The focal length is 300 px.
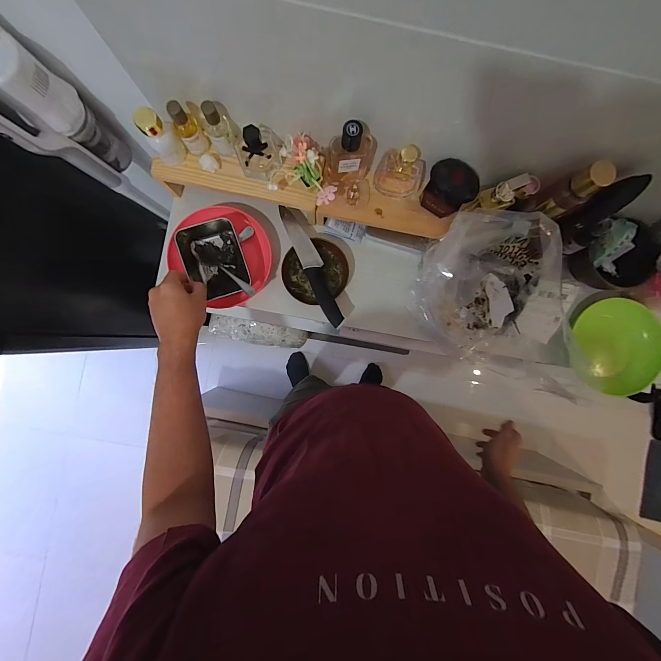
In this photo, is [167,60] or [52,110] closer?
[167,60]

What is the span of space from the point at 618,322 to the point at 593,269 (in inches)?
6.83

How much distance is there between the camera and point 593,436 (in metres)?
1.45

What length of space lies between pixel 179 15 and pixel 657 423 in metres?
2.24

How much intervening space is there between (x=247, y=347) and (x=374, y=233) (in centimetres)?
103.3

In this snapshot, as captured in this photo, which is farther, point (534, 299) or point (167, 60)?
point (534, 299)

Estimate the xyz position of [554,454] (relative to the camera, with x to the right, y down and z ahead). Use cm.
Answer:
(114.1, 63.2, 151.9)

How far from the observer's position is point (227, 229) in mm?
588

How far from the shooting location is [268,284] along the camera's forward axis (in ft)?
2.05

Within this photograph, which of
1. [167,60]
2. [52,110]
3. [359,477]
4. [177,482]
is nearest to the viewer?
[359,477]

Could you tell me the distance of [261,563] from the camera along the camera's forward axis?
0.23m

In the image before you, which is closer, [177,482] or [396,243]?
[177,482]

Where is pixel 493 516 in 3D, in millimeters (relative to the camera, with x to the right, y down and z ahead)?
(150, 171, 275)

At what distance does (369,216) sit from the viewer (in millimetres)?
575

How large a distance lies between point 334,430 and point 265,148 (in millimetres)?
450

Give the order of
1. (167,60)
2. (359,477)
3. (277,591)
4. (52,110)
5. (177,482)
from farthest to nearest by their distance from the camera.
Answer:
1. (52,110)
2. (167,60)
3. (177,482)
4. (359,477)
5. (277,591)

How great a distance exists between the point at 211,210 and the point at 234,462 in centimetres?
72.2

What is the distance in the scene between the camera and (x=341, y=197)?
0.55 meters

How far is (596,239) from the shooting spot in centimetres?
52.9

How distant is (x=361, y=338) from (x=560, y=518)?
3.267ft

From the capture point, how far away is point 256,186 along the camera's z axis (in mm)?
542

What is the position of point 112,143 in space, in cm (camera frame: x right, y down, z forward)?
(-47.4, -40.7, 64.8)

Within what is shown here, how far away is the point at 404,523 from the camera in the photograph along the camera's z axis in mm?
272
